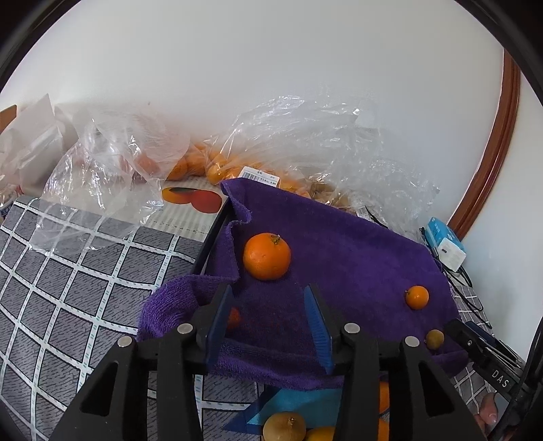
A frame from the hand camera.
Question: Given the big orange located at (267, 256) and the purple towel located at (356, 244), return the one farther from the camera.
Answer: the purple towel

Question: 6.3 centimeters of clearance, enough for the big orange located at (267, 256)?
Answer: yep

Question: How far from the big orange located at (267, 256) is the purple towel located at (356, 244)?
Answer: ~0.167 meters

